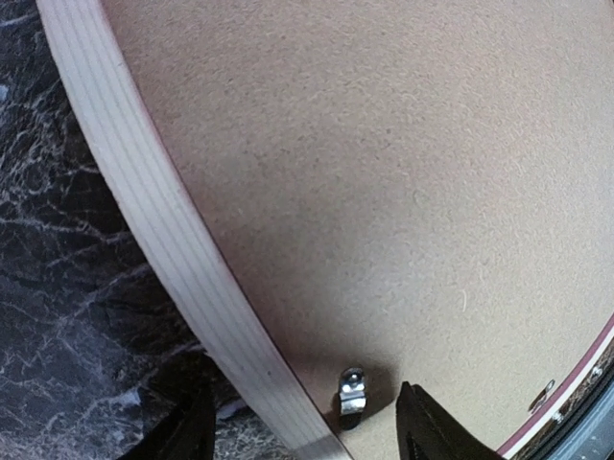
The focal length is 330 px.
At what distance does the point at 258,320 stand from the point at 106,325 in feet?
0.150

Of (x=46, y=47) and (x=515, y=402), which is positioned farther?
(x=515, y=402)

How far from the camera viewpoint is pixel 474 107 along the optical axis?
0.096 m

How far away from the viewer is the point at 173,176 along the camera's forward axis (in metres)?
0.072

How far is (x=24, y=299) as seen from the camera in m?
0.074

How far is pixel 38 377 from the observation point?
7.8 cm

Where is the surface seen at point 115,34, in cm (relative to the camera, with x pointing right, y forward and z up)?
(-4.8, 6.6, 5.2)

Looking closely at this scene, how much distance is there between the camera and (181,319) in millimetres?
89

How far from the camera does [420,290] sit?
3.95 inches

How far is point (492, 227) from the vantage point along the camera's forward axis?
0.344ft

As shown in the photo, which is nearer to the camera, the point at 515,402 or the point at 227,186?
the point at 227,186

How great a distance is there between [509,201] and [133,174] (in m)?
0.123

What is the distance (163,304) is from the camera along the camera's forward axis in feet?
0.284

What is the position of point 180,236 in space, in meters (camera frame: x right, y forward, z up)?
(-0.027, 0.074, -0.001)

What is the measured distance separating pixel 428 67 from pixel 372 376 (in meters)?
0.102

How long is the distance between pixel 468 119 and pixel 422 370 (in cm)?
9.0

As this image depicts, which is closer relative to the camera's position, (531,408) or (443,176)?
(443,176)

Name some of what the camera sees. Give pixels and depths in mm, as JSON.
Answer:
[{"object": "small metal clip", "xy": [352, 391], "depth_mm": 98}]
